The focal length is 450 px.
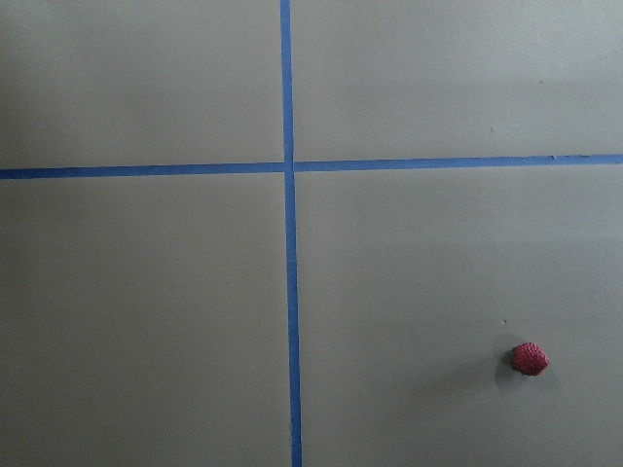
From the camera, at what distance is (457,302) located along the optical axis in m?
0.442

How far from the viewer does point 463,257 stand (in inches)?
17.52

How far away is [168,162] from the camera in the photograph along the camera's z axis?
446mm

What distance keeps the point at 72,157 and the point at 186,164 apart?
112mm

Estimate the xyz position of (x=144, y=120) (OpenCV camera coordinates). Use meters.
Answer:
(-0.166, -0.115, 0.448)

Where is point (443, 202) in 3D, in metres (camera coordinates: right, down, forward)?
(0.130, -0.033, 0.448)

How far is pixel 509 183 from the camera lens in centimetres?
45.2

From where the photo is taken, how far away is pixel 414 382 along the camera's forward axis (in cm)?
43.5

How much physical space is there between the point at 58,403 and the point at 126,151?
0.819 ft

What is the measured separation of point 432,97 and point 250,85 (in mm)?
183

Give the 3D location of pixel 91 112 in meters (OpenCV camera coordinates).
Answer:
(-0.219, -0.123, 0.448)

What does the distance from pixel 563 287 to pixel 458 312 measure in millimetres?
107

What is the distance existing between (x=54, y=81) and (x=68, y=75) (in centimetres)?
1.6

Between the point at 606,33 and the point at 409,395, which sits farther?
the point at 606,33

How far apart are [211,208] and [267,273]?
84 millimetres

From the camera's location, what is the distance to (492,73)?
45.9 centimetres

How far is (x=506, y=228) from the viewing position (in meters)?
0.448

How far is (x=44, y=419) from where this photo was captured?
42.7cm

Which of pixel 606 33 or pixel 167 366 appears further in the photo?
pixel 606 33

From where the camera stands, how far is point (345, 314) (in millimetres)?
438
